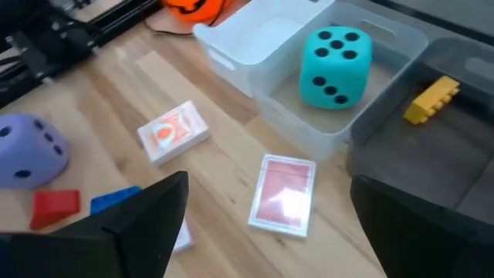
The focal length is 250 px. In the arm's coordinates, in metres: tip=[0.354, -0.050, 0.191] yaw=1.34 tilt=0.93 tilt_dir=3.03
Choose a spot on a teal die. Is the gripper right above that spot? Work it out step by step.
Teal die: pixel (338, 45)
Going straight down, the gripper lands at: (285, 251)
Gap right in the picture ≈ 0.087 m
Gap up in the picture ≈ 0.223 m
Picture right, in the arm's axes = (cos(yaw), sin(yaw)) = (cos(1.34), sin(1.34)) = (0.229, 0.973)
Picture up, in the arm's axes = (-sin(yaw), cos(yaw)) = (-0.973, 0.229)
Move = gap right * picture right + gap up * picture up = 0.087 * (0.229, 0.973) + 0.223 * (-0.973, 0.229) = (-0.197, 0.136) m
Target = tip + move = (0.354, -0.050) + (-0.197, 0.136) = (0.157, 0.086) m
Distance to move = sqrt((-0.197)^2 + 0.136^2) = 0.239 m
Lined up (within 0.02 m)? 0.239 >= 0.02, so no
